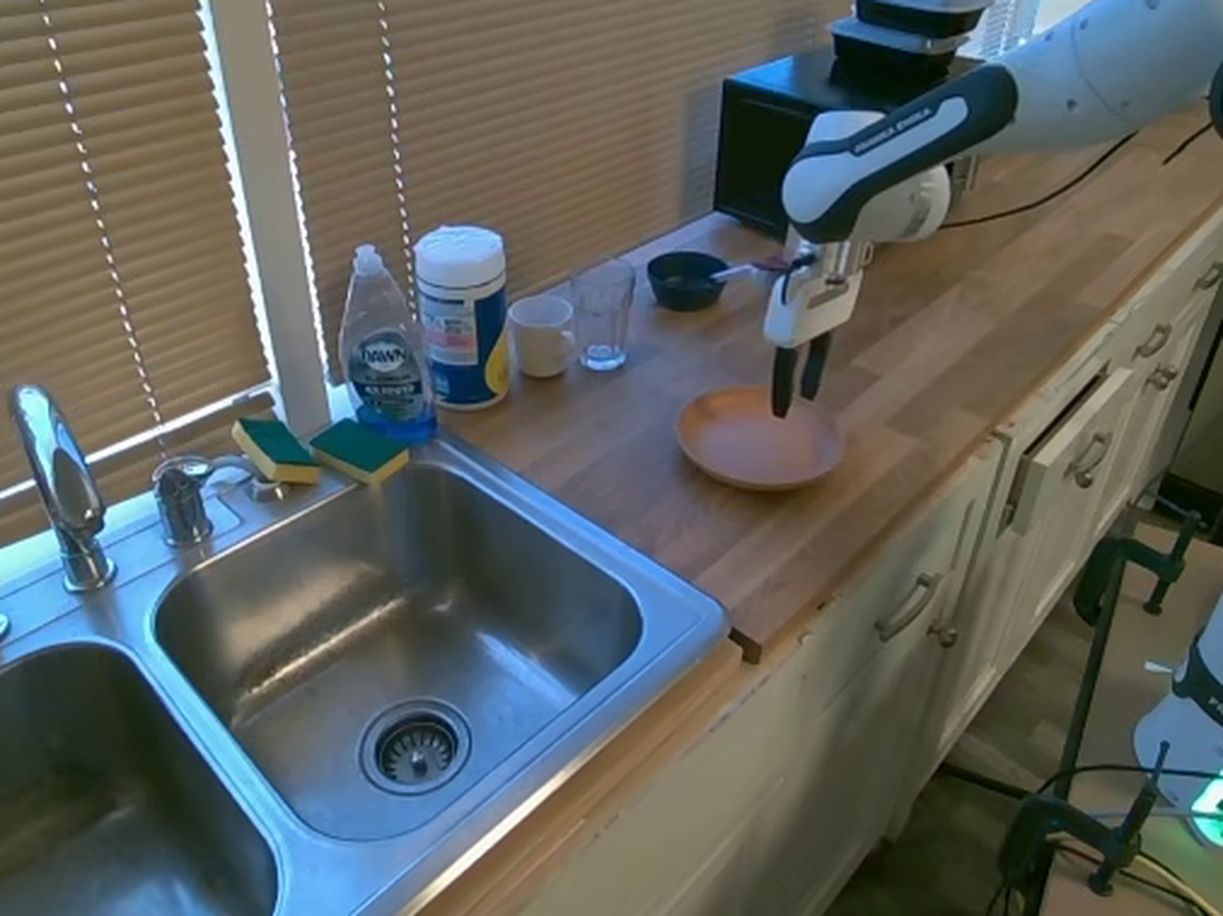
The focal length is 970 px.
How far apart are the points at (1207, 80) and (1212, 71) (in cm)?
1.1
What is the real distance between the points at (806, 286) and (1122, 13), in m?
0.40
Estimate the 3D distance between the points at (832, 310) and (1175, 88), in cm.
45.6
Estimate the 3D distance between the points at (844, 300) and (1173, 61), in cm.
48.7
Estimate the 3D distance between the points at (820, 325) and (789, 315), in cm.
8.9
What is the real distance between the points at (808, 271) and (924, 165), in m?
0.24
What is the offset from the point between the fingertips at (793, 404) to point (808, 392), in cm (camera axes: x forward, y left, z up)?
2.9, -2.5, 1.3
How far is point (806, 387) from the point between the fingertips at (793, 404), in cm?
4.2
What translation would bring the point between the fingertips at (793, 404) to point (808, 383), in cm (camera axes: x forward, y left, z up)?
2.7, -2.5, 2.5
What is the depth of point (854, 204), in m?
0.91
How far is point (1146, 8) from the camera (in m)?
0.71
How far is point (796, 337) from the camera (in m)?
1.06
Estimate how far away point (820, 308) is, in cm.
109.7
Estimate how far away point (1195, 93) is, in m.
0.73
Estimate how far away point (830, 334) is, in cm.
117.0
